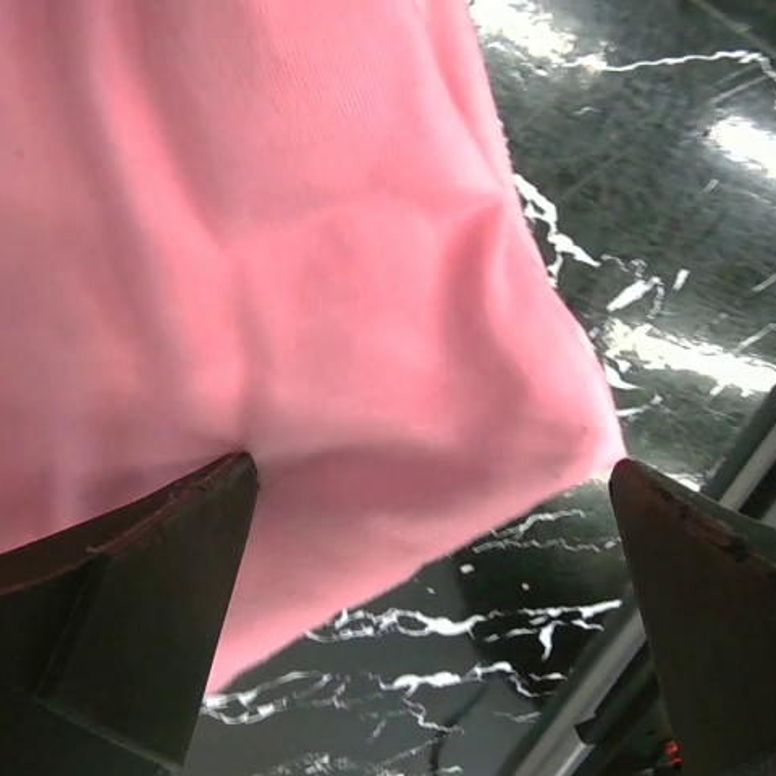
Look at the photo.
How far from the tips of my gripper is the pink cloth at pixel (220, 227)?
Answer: 72 millimetres
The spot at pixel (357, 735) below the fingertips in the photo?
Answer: yes
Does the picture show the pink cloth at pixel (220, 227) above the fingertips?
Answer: yes
